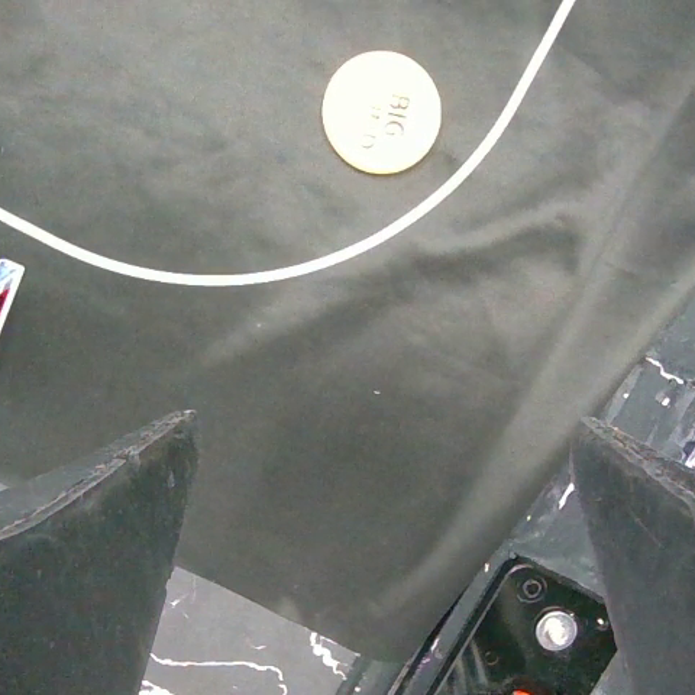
With respect to the gripper tips, the lateral displacement of the yellow disc is 3 mm left.
The yellow disc has a depth from the camera of 268 mm.
